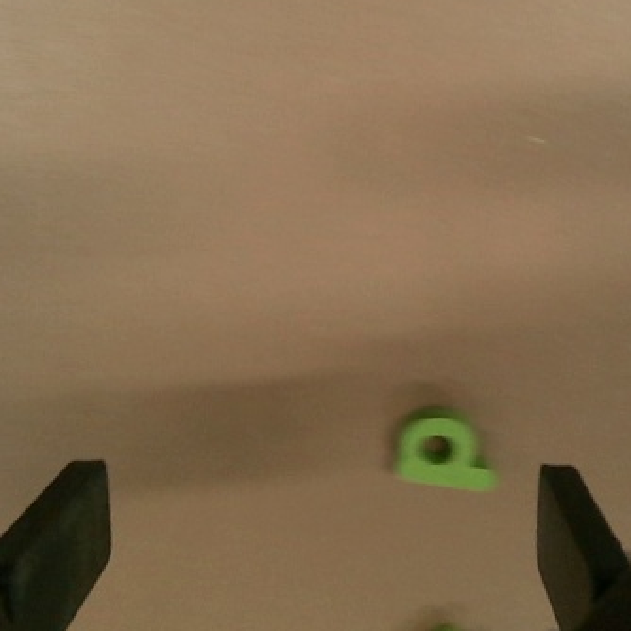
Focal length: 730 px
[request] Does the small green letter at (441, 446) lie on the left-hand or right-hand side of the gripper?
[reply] right
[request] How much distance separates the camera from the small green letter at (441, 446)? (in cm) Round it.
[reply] 24
